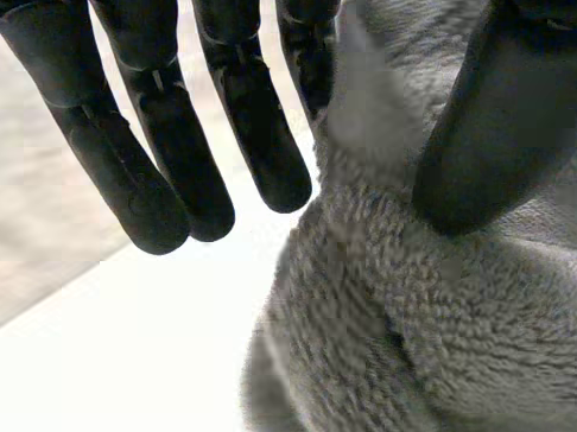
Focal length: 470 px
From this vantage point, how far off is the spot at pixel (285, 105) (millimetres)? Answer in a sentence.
The range from the camera to the spot at pixel (285, 105) is 925 millimetres.

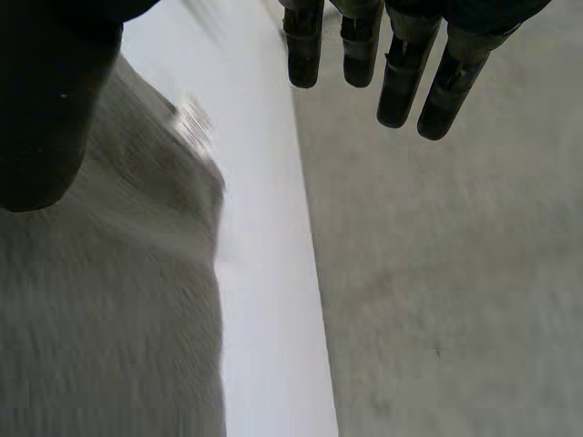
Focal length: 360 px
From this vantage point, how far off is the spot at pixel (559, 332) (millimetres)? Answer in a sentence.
The range from the camera to the spot at pixel (559, 332) is 476 millimetres.

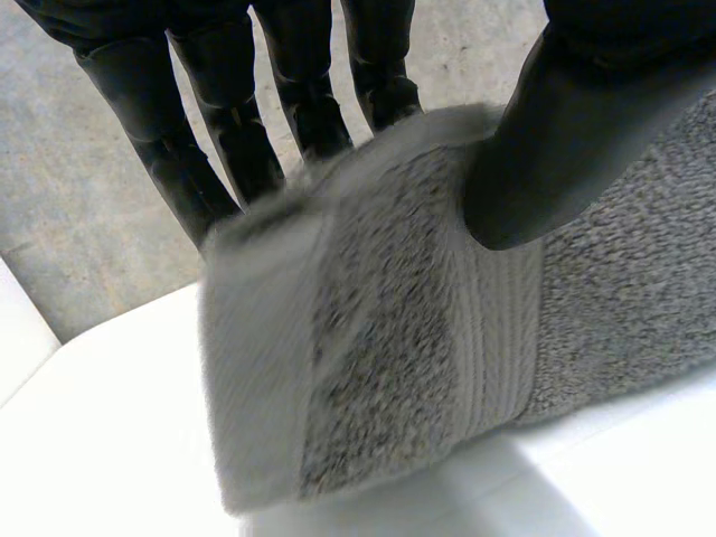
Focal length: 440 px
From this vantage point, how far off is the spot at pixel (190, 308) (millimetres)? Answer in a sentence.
The range from the camera to the spot at pixel (190, 308) is 560 millimetres.

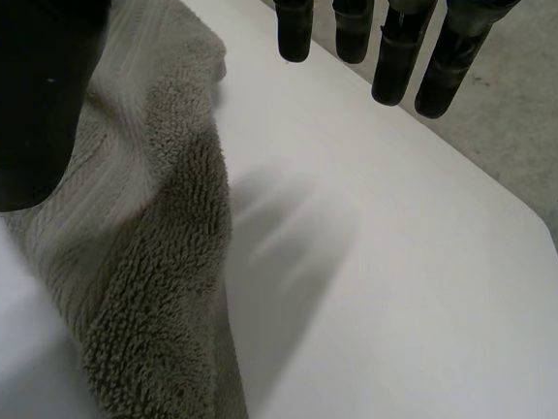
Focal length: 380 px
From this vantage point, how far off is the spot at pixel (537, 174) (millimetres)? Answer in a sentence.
The range from the camera to the spot at pixel (537, 174) is 629 millimetres.

